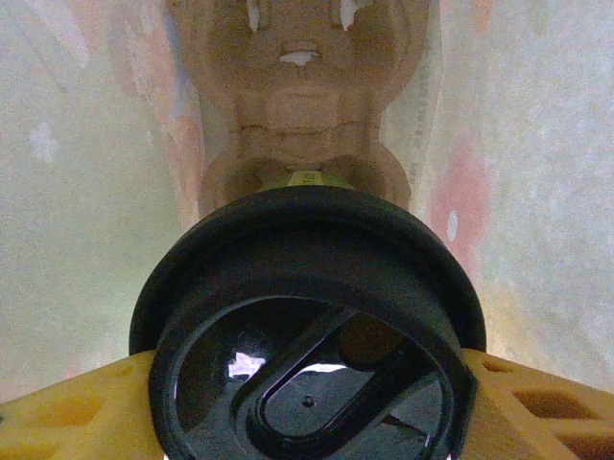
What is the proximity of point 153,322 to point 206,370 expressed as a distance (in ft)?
0.064

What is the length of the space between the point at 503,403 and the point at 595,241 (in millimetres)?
241

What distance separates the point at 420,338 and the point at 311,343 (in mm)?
22

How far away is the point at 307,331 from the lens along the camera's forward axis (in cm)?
7.9

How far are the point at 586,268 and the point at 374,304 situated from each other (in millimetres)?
262

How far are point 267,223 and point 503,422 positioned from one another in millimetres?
58

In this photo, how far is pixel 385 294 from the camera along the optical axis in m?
0.069

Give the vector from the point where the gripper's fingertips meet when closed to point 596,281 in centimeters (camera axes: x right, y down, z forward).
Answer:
(20.4, 0.0, 16.8)

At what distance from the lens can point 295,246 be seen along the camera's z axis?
0.250 feet

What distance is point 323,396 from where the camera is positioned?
86 mm

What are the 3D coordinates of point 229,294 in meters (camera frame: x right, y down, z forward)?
(-0.013, 0.012, 0.069)

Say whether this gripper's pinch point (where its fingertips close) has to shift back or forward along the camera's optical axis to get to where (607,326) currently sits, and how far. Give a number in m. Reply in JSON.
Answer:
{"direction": "forward", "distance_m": 0.184}

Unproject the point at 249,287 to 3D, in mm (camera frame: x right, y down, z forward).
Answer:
(-10, 10, 69)

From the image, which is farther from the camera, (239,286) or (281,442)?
(281,442)

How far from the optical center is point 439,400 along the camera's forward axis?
0.254 ft

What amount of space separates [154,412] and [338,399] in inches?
1.59

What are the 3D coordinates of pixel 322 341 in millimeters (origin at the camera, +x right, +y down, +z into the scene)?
(4, 24, 80)

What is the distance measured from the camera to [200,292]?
0.241ft

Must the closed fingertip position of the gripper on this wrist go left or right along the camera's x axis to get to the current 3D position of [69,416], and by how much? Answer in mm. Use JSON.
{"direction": "left", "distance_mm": 46}

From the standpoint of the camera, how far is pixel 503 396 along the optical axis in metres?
0.068

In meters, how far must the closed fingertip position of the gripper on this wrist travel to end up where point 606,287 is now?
0.272

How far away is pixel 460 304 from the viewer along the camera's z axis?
91mm

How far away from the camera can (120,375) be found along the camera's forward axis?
7.9 centimetres
